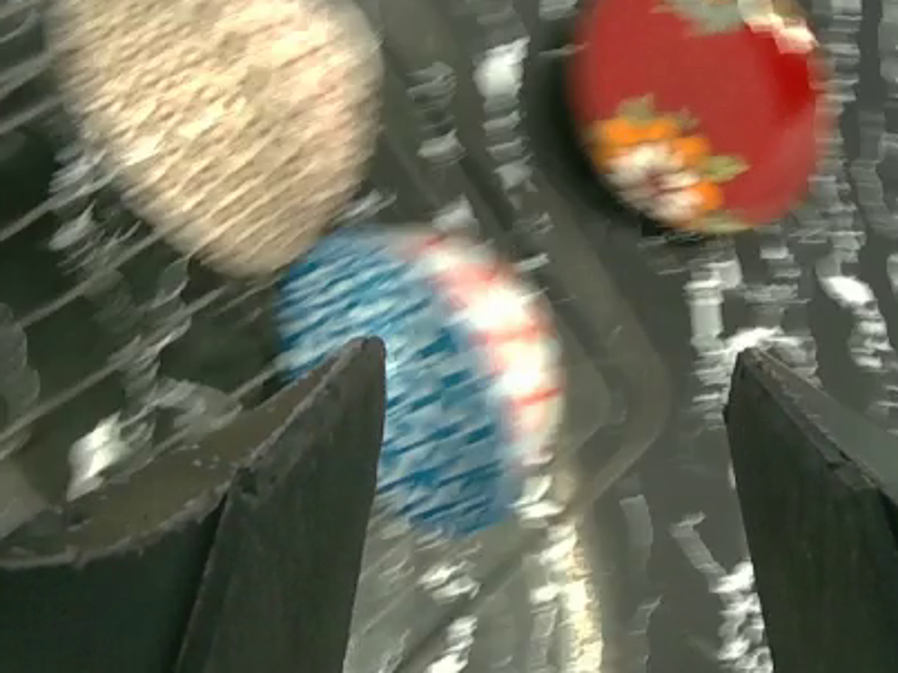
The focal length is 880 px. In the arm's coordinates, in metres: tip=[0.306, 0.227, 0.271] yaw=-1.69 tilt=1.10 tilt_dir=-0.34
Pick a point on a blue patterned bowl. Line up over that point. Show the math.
Blue patterned bowl: at (422, 366)
Where the gripper would land: (337, 399)
Offset right in the image ≈ 0.011 m
Offset up in the image ≈ 0.008 m
Image right, in the arm's axes = (cos(yaw), sin(yaw)) = (cos(-1.69), sin(-1.69)) = (-0.119, -0.993)
Image up, in the arm's axes = (-sin(yaw), cos(yaw)) = (0.993, -0.119)
Move = offset right × image right + offset up × image up = 0.011 × (-0.119, -0.993) + 0.008 × (0.993, -0.119) = (0.007, -0.012) m
New position = tip + move = (0.306, 0.227) + (0.007, -0.012) = (0.313, 0.215) m
Length of the move = √(0.007² + (-0.012)²) = 0.014 m
Lined up before the move (within 0.02 m)? 0.014 < 0.02, so yes
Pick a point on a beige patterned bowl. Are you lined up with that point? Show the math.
Beige patterned bowl: at (212, 134)
Where the gripper would land: (337, 399)
Offset right in the image ≈ -0.058 m
Offset up in the image ≈ 0.093 m
Image right, in the arm's axes = (cos(yaw), sin(yaw)) = (cos(-1.69), sin(-1.69)) = (-0.119, -0.993)
Image up, in the arm's axes = (-sin(yaw), cos(yaw)) = (0.993, -0.119)
Move = offset right × image right + offset up × image up = -0.058 × (-0.119, -0.993) + 0.093 × (0.993, -0.119) = (0.099, 0.047) m
New position = tip + move = (0.306, 0.227) + (0.099, 0.047) = (0.405, 0.274) m
Length of the move = √(0.099² + 0.047²) = 0.110 m
Lined up (within 0.02 m)? 0.110 ≥ 0.02, so no
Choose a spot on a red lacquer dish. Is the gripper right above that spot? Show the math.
Red lacquer dish: at (703, 90)
Where the gripper would land: (337, 399)
Offset right in the image ≈ 0.189 m
Offset up in the image ≈ 0.169 m
Image right, in the arm's axes = (cos(yaw), sin(yaw)) = (cos(-1.69), sin(-1.69)) = (-0.119, -0.993)
Image up, in the arm's axes = (-sin(yaw), cos(yaw)) = (0.993, -0.119)
Move = offset right × image right + offset up × image up = 0.189 × (-0.119, -0.993) + 0.169 × (0.993, -0.119) = (0.145, -0.208) m
New position = tip + move = (0.306, 0.227) + (0.145, -0.208) = (0.451, 0.019) m
Length of the move = √(0.145² + (-0.208)²) = 0.254 m
Lined up (within 0.02 m)? 0.254 ≥ 0.02, so no
